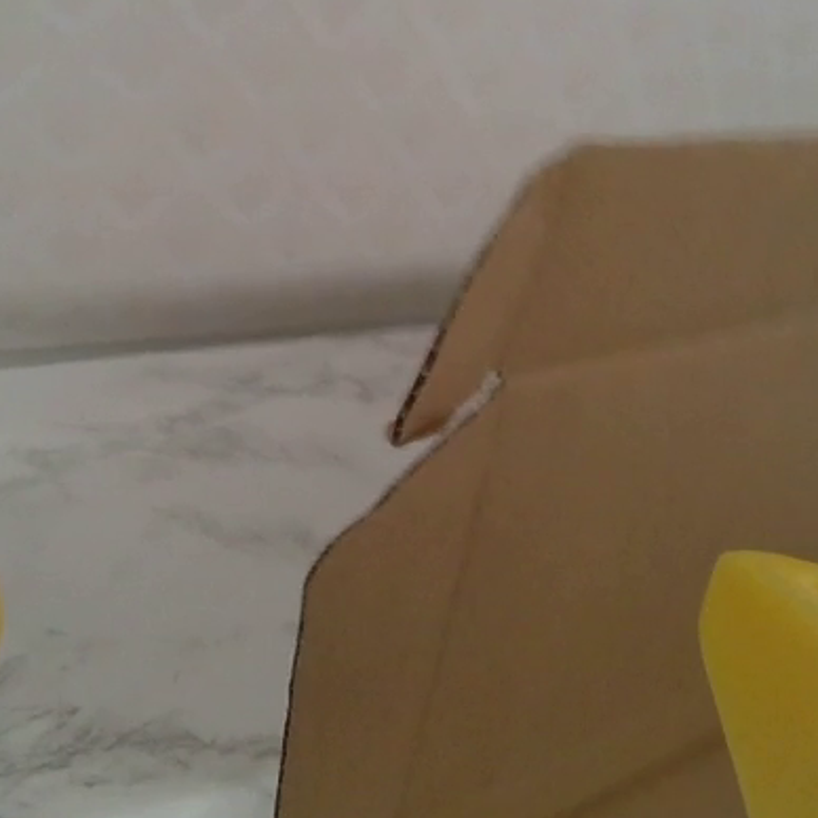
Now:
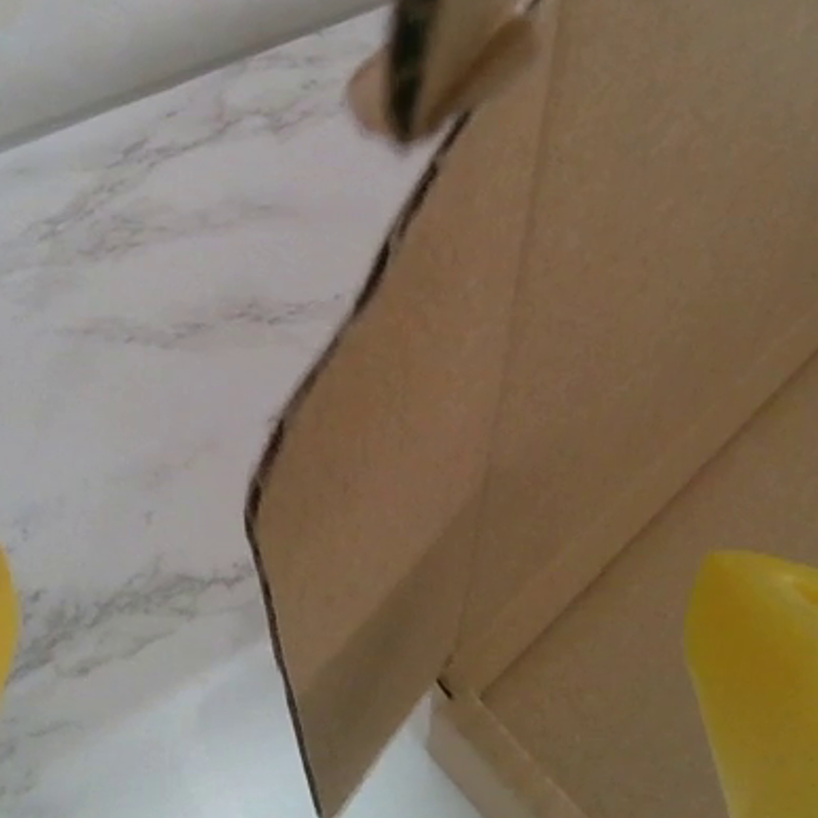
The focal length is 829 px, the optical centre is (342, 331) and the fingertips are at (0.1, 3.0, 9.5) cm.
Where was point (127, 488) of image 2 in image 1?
[166, 648]
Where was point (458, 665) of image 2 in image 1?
out of view
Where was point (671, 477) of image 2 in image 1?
[604, 767]
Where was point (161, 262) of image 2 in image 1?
[245, 477]
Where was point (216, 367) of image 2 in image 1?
[261, 573]
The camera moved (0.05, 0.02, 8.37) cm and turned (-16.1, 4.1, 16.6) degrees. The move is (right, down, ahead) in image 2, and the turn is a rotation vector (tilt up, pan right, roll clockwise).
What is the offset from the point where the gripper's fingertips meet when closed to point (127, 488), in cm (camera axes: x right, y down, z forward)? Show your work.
Same point in image 1: (166, 648)
Lens distortion: small
With the camera's turn undone = (166, 648) rotated by (16.1, -4.1, -16.6) degrees = (179, 449)
Parallax in x = 179 − 127 = 52 px
Pixels from centre = 179 − 342 = -163 px
Depth = (focal length × move right − pixels from centre × move ahead) ÷ parallax = (829 × 0.05 − (-163) × 8.37) ÷ 52 = (41.45 − (-1364.31)) ÷ 52 = 1405.76 ÷ 52 = 27.0 cm
Right of the camera = (x − centre x) × depth ÷ focal length = (127 − 342) × 27.0 ÷ 829 = -7.0 cm
Down from the camera = (y − centre y) × depth ÷ focal length = (488 − 331) × 27.0 ÷ 829 = 5.1 cm
From the fingertips = (right, down, depth) − fingertips = (-7.0, 5.1, 27.0) − (0.1, 3.0, 9.5) = (-7.1, 2.1, 17.5) cm
Between the fingers? no
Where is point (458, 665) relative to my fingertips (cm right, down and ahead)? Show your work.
Same point in image 1: out of view, so can't triangulate
Depth ≈ 19.6 cm
Right of the camera = (x − centre x) × depth ÷ focal length = (458 − 342) × 19.6 ÷ 829 = 2.7 cm
Down from the camera = (y − centre y) × depth ÷ focal length = (665 − 331) × 19.6 ÷ 829 = 7.9 cm
From the fingertips = (right, down, depth) − fingertips = (2.7, 7.9, 19.6) − (0.1, 3.0, 9.5) = (2.6, 4.9, 10.1) cm
Between the fingers? no
